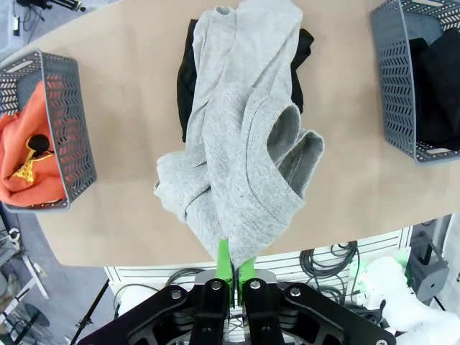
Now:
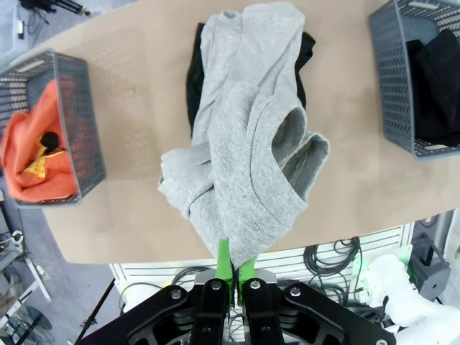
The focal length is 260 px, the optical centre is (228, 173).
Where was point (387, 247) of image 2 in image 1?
[386, 249]
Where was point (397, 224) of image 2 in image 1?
[396, 229]
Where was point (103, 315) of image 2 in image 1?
[99, 316]
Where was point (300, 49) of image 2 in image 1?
[297, 47]
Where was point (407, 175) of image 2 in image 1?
[408, 178]
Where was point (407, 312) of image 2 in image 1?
[404, 317]
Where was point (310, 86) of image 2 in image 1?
[308, 86]
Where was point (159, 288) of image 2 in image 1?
[155, 289]
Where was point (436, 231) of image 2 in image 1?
[435, 229]
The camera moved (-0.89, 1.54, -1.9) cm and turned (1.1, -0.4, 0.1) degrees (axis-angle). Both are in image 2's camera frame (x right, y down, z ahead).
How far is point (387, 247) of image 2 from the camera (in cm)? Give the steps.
Match in image 1: (386, 249)
Lens distortion: too large to triangulate
Estimated depth: about 72.7 cm
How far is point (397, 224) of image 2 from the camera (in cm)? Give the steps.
Match in image 1: (396, 229)
Lens distortion: too large to triangulate
Estimated depth: about 55.1 cm
